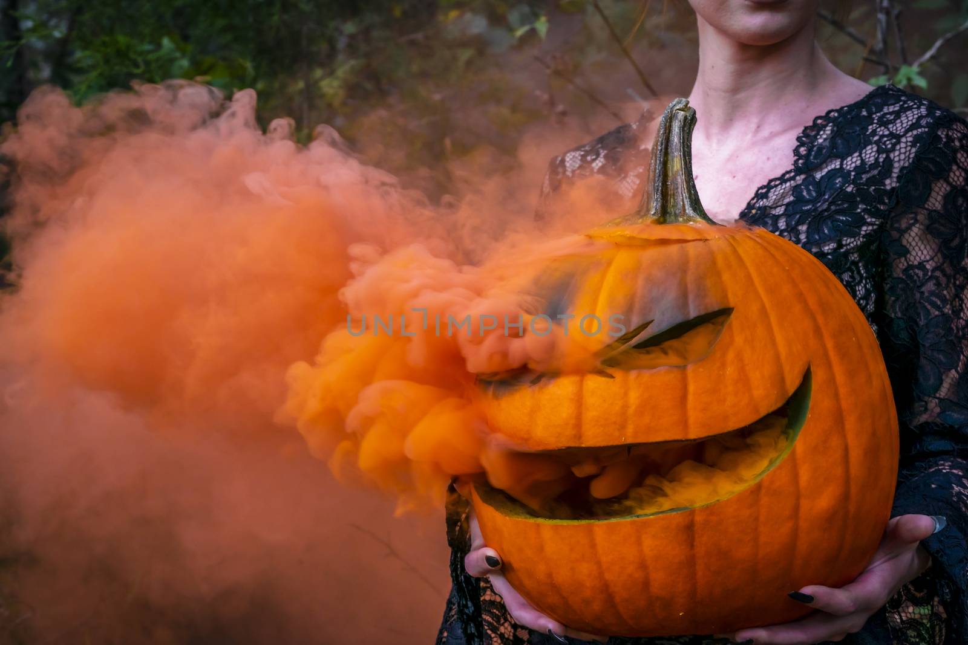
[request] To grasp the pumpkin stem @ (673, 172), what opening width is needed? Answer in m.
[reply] Somewhere near 0.03 m.
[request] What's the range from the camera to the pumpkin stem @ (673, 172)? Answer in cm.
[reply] 106 cm, roughly.
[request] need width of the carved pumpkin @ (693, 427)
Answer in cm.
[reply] Roughly 32 cm.
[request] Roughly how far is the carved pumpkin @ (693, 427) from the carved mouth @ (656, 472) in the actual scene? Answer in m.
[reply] Somewhere around 0.06 m.
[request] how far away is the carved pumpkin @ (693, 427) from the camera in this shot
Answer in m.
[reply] 0.94 m from the camera.
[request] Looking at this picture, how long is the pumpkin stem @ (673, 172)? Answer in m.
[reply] Approximately 0.10 m.
